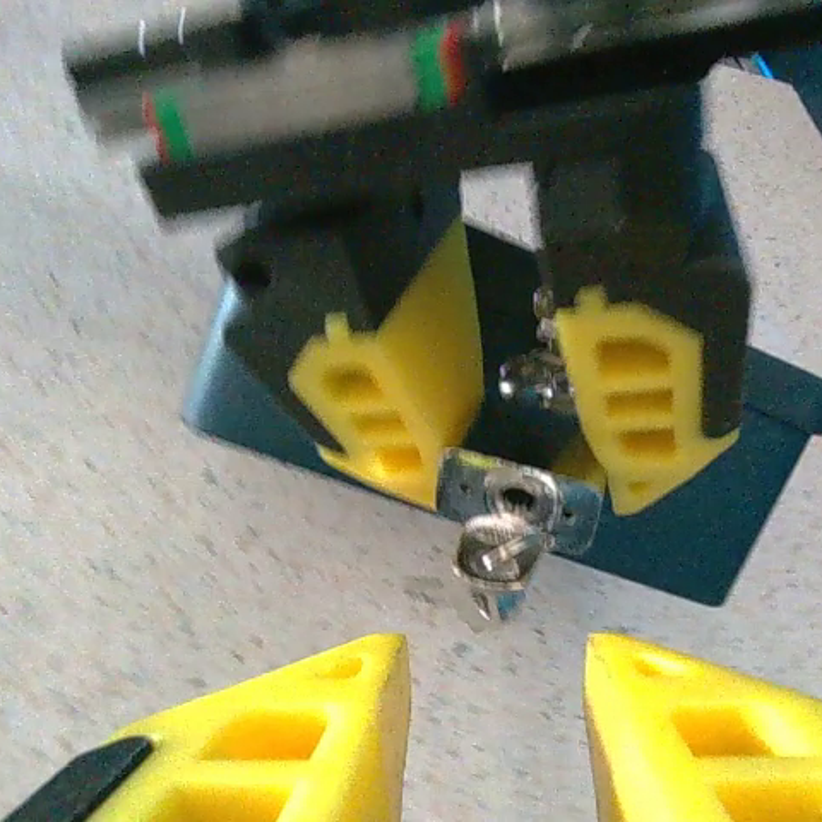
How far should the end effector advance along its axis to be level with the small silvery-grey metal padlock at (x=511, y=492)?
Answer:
1.5 inches
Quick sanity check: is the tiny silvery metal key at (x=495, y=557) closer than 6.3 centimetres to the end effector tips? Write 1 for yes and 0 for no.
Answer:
1
